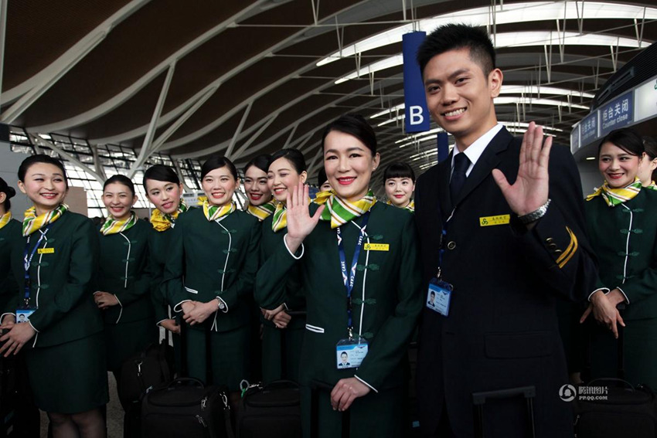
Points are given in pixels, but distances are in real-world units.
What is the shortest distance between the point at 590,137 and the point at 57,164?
58.6 ft

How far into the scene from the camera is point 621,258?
3051 mm

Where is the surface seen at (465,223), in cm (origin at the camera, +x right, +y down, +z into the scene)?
(50, 2, 165)

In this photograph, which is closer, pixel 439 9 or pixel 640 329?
pixel 640 329

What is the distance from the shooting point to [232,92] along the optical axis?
22156mm

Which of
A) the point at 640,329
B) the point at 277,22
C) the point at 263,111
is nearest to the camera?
the point at 640,329

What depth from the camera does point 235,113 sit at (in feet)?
81.0

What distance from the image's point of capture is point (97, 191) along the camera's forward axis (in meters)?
23.3

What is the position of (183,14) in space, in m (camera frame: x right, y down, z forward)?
(-4.61, -6.52, 14.45)

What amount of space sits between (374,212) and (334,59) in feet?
71.7

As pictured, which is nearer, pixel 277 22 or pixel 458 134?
pixel 458 134

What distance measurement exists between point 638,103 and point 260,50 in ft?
44.8

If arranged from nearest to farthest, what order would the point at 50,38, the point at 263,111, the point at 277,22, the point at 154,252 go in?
the point at 154,252, the point at 50,38, the point at 277,22, the point at 263,111

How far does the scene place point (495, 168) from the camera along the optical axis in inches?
60.9

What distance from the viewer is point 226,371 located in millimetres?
3264

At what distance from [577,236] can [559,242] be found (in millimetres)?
169

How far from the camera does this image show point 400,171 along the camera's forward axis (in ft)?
17.5

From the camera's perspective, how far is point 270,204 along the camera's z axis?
4.22 metres

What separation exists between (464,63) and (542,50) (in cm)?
2669

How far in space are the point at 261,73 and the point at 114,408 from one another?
19.2m

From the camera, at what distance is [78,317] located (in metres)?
3.10

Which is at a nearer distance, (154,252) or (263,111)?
(154,252)

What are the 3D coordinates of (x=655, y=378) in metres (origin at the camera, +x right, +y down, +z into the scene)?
(2.18, 1.06, 3.02)
